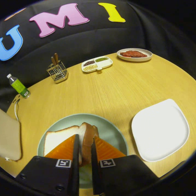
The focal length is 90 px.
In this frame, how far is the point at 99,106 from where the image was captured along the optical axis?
0.794 feet

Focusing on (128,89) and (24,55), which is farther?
(24,55)

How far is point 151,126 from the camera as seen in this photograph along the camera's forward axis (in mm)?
162

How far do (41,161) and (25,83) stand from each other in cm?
75.1

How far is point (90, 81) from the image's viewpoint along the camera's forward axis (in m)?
0.350

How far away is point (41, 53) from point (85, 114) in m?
0.568

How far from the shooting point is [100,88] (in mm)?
301

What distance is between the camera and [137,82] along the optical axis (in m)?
0.276

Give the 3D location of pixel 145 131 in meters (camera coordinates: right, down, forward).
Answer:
(0.104, 0.079, 0.158)

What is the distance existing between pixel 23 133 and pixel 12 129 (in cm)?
5.3

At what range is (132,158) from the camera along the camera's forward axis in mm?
66

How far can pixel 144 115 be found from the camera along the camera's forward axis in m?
0.185

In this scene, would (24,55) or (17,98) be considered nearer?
(24,55)

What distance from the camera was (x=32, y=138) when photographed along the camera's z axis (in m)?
0.203

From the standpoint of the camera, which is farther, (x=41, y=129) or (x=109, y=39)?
(x=109, y=39)

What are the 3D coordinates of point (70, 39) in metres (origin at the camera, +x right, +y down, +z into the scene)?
(-0.161, -0.439, 0.437)

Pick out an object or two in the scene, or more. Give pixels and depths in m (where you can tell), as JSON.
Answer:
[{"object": "green bottle", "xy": [19, 86], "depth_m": 0.375}, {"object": "white square tray", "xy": [159, 129], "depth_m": 0.150}, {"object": "small round plate", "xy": [134, 54], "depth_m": 0.381}, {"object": "wire holder", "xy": [57, 71]}, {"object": "wooden table", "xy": [105, 90], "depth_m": 0.288}, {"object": "cream toaster", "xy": [0, 133]}]

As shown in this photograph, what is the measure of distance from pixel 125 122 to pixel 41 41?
0.669 meters
